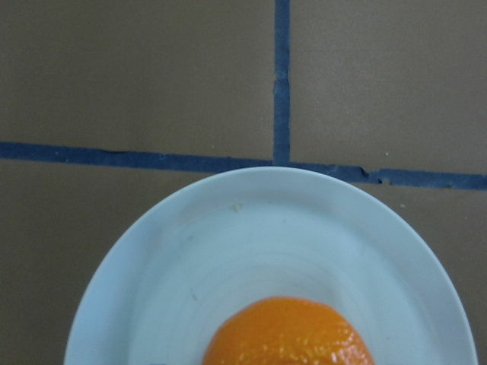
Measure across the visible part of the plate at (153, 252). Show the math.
Actual size ≈ 16.7 cm
Opposite edges: (100, 266), (441, 266)
Apparent size = 441 - 100 = 341 px
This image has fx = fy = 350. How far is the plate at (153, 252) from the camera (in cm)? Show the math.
Distance = focal length * actual size / apparent size = 350 * 16.7 / 341 = 17.1 cm
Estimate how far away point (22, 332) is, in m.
0.177
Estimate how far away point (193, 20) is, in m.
0.226
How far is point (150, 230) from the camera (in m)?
0.177
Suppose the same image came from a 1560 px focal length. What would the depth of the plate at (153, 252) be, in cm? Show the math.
Distance = focal length * actual size / apparent size = 1560 * 16.7 / 341 = 76.4 cm
